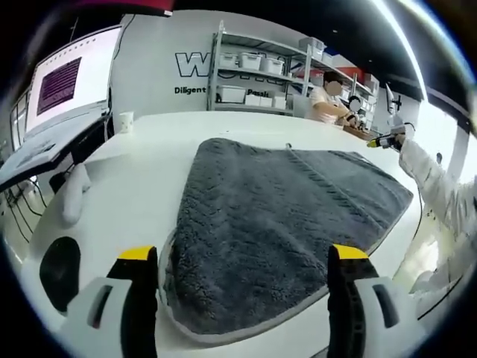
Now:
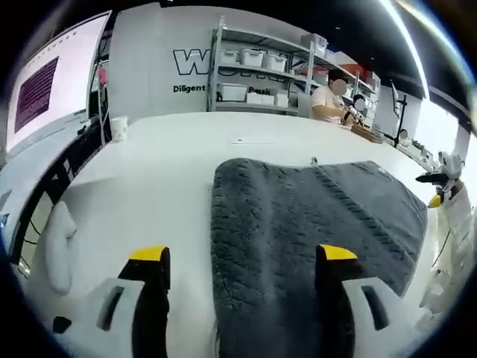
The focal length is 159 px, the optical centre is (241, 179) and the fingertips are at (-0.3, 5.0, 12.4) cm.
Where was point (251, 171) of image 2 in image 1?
[224, 147]
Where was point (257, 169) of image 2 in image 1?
[230, 146]
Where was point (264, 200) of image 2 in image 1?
[231, 170]
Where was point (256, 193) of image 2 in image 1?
[225, 164]
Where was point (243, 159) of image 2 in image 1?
[220, 138]
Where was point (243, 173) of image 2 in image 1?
[217, 146]
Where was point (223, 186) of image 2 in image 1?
[196, 158]
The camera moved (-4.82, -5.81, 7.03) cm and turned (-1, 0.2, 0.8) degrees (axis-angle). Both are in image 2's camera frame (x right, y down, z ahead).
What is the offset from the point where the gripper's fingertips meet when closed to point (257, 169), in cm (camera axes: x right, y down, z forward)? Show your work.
Match in image 1: (230, 146)
Lens distortion: small
With the camera's turn undone = (230, 146) rotated by (1, -0.2, -0.8) degrees = (229, 143)
Parallax in x = 229 − 257 = -28 px
Pixels from centre = 229 − 241 = -12 px
Depth = (focal length × move right − pixels from centre × move ahead) ÷ parallax = (159 × (-4.82) − (-12) × 7.03) ÷ (-28) = (-766.38 − (-84.36)) ÷ (-28) = -682.02 ÷ (-28) = 24.4 cm
Right of the camera = (x − centre x) × depth ÷ focal length = (257 − 241) × 24.4 ÷ 159 = 2.5 cm
Down from the camera = (y − centre y) × depth ÷ focal length = (169 − 179) × 24.4 ÷ 159 = -1.5 cm
Offset = (right, down, depth) − fingertips = (2.5, -1.5, 24.4) − (-0.3, 5.0, 12.4) = (2.8, -6.5, 12.0) cm
Would the fingertips close on that exact spot? no
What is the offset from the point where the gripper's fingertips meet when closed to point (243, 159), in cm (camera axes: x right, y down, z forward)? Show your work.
Match in image 1: (220, 138)
Lens distortion: small
With the camera's turn undone = (220, 138) rotated by (1, -0.2, -0.8) degrees = (219, 135)
Parallax in x = 219 − 243 = -24 px
Pixels from centre = 219 − 241 = -22 px
Depth = (focal length × move right − pixels from centre × move ahead) ÷ parallax = (159 × (-4.82) − (-22) × 7.03) ÷ (-24) = (-766.38 − (-154.66)) ÷ (-24) = -611.72 ÷ (-24) = 25.5 cm
Right of the camera = (x − centre x) × depth ÷ focal length = (243 − 241) × 25.5 ÷ 159 = 0.3 cm
Down from the camera = (y − centre y) × depth ÷ focal length = (159 − 179) × 25.5 ÷ 159 = -3.2 cm
Offset = (right, down, depth) − fingertips = (0.3, -3.2, 25.5) − (-0.3, 5.0, 12.4) = (0.6, -8.2, 13.1) cm
Would the fingertips close on that exact spot? no
